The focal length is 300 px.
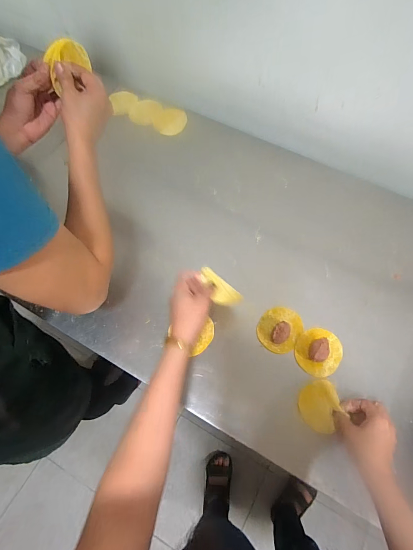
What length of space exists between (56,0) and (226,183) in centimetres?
64.8

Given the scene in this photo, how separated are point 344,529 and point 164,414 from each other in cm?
118.3

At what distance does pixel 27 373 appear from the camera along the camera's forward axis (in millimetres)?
490

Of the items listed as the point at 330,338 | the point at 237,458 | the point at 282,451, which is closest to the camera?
the point at 282,451

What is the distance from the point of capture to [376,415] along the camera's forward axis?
0.418 meters

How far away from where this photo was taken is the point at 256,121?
2.391 feet

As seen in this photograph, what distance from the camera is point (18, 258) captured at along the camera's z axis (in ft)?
0.975

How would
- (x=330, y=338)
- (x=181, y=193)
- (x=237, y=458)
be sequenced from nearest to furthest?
1. (x=330, y=338)
2. (x=181, y=193)
3. (x=237, y=458)

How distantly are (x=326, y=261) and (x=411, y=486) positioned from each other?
38.8cm

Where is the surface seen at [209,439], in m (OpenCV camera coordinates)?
(0.011, 0.663, 1.165)

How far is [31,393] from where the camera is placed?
50.4 cm

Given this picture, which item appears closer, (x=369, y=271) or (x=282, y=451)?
(x=282, y=451)

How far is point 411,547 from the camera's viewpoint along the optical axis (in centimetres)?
31.4

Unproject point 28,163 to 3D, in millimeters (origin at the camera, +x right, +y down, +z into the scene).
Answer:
(-398, -247, 681)

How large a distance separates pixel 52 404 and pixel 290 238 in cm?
58.0

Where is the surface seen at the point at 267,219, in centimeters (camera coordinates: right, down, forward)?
(12.8, -11.5, 63.5)

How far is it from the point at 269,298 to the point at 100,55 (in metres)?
0.827

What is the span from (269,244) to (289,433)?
352 millimetres

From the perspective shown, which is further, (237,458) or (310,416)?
(237,458)

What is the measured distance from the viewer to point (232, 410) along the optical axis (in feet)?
1.618

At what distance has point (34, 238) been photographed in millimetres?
303

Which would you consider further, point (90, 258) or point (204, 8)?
point (204, 8)

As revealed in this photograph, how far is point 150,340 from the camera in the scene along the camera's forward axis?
53.7 centimetres
